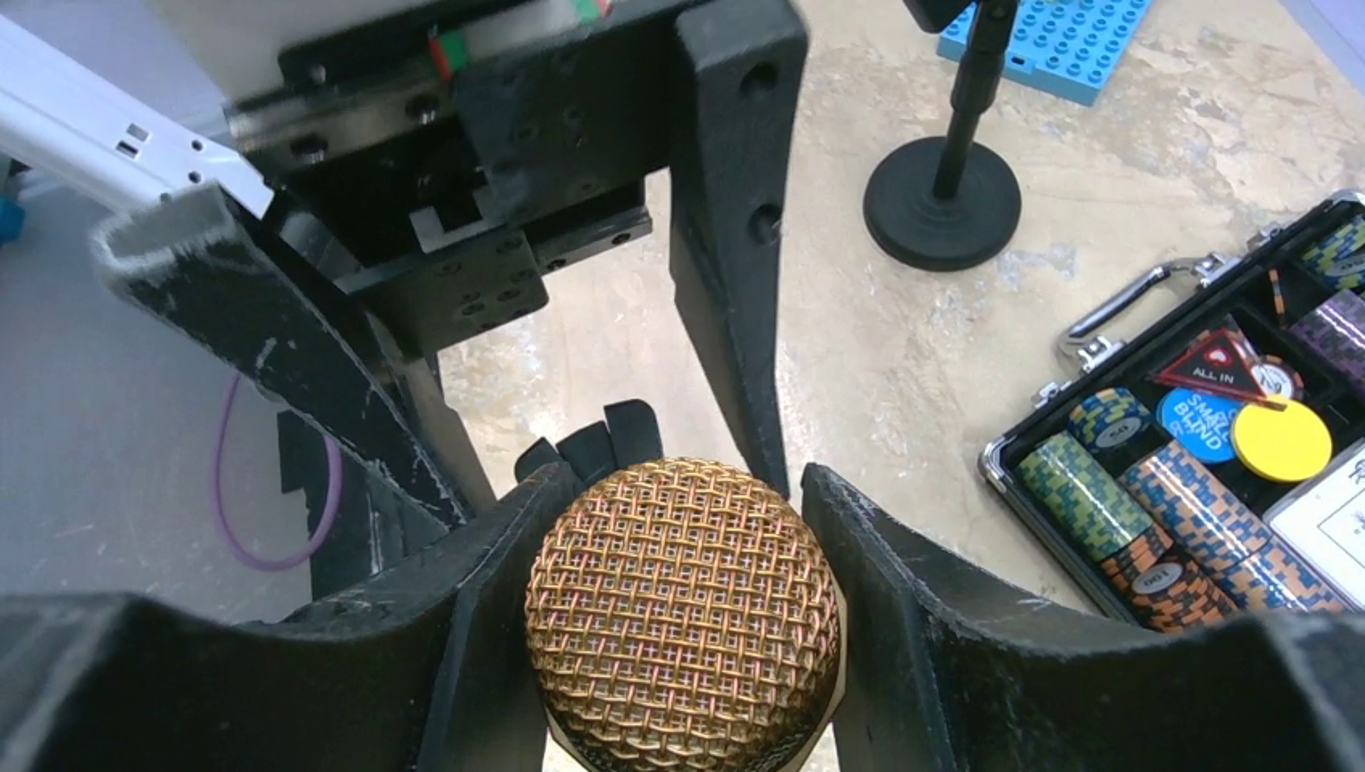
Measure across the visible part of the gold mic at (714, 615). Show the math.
Physical size ~ 4.4 cm
Endpoints: (525, 615), (845, 615)
Apparent size = 845 - 525 = 320 px
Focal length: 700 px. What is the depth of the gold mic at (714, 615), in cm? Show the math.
Depth = focal length * physical size / apparent size = 700 * 4.4 / 320 = 9.6 cm
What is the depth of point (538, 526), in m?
0.110
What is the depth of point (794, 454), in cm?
46.7
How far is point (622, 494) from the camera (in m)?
0.102
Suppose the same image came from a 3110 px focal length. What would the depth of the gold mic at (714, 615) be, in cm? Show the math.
Depth = focal length * physical size / apparent size = 3110 * 4.4 / 320 = 42.8 cm
